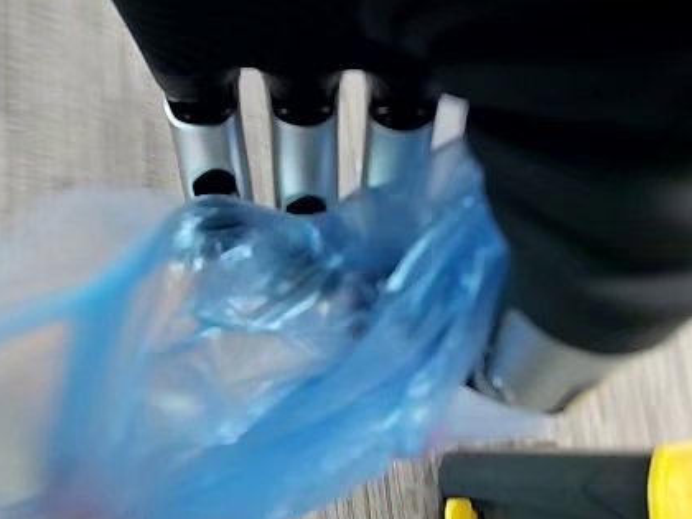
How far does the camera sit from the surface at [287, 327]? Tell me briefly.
The distance from the camera to the surface at [287, 327] is 0.116m.
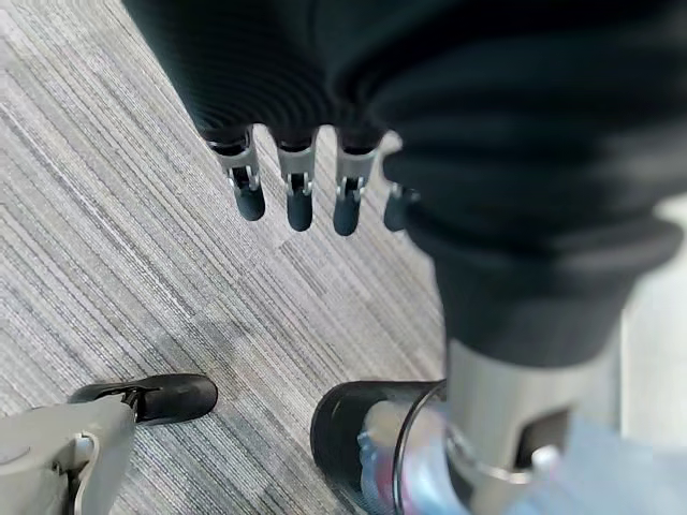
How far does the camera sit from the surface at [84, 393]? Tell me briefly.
The distance from the camera to the surface at [84, 393] is 0.429m.
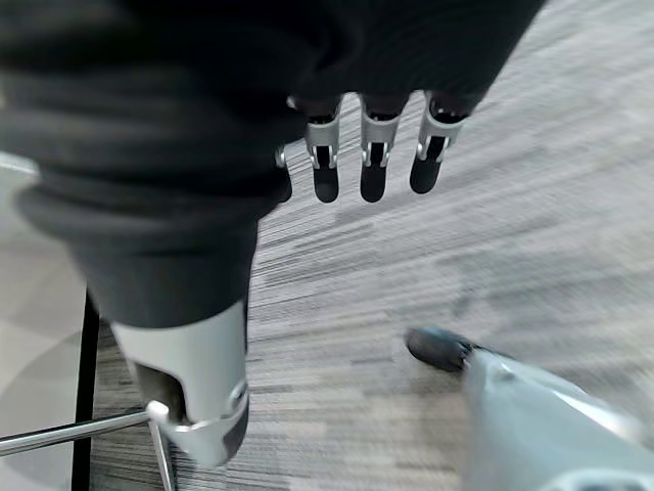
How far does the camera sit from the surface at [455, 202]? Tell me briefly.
The distance from the camera to the surface at [455, 202] is 0.605m.
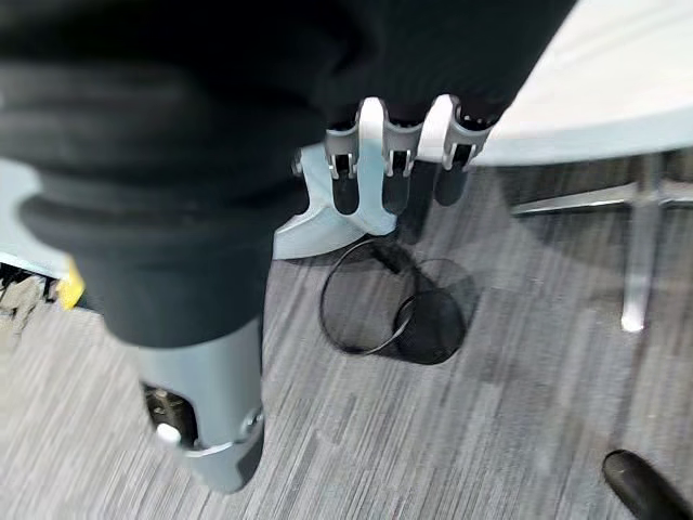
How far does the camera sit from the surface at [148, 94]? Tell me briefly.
The distance from the camera to the surface at [148, 94] is 0.039m.
